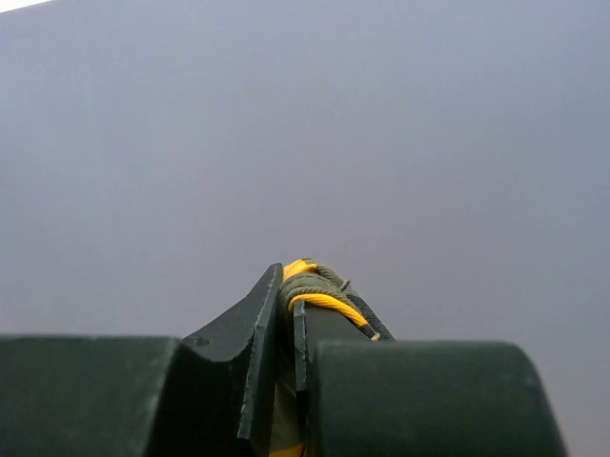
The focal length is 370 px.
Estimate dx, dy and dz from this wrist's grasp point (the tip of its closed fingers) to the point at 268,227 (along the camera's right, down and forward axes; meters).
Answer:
(-0.041, -0.026, 0.328)

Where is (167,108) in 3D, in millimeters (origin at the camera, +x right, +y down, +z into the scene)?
(-186, -171, 501)

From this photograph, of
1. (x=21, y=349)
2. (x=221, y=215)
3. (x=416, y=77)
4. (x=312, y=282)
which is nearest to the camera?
(x=21, y=349)

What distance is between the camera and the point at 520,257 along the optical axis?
0.40m

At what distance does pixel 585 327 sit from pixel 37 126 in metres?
0.79

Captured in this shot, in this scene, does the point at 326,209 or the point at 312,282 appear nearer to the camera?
the point at 312,282

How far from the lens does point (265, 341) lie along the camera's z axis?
8.8cm

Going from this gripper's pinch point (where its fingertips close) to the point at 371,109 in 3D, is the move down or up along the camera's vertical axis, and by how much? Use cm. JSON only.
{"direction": "up", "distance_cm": 15.7}

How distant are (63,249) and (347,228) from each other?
467 millimetres

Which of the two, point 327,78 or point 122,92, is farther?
point 122,92

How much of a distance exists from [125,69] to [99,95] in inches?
2.27

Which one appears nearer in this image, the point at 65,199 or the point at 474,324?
the point at 474,324

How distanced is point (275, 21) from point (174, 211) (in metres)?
0.28

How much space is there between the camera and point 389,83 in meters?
0.41

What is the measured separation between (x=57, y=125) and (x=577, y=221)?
700mm

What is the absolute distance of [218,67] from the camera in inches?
18.48

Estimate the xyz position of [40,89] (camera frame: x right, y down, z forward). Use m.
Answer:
(-0.405, -0.221, 0.565)

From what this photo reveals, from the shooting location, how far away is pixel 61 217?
0.59m

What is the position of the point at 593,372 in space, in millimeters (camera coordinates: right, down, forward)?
(308, 148, 395)

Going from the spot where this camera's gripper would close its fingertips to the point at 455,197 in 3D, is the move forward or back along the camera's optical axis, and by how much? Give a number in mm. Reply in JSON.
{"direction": "forward", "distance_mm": 257}

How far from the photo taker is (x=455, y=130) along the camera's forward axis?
0.40m

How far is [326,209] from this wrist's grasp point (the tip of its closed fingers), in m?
0.30

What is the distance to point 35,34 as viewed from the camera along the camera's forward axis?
1.811 feet

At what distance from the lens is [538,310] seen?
1.313 ft

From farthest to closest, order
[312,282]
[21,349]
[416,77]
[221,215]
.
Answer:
1. [221,215]
2. [416,77]
3. [312,282]
4. [21,349]

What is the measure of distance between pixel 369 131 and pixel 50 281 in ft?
1.87

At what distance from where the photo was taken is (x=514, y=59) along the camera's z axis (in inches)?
14.75
